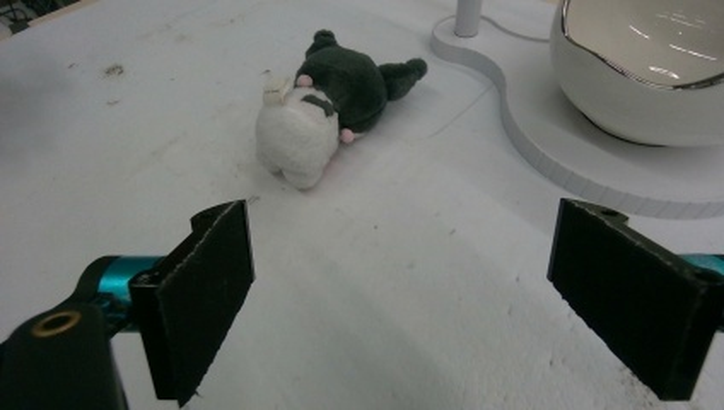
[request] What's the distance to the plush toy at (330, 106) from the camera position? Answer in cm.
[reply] About 22.0 centimetres
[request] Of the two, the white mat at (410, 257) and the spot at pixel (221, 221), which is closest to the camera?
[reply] The spot at pixel (221, 221)
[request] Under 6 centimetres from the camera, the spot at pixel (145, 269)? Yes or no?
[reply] No
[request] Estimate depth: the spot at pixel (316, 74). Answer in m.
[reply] About 0.231 metres
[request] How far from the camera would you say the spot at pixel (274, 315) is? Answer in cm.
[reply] About 19.0 centimetres
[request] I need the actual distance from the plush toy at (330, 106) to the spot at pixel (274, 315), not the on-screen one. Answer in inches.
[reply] About 4.8 inches
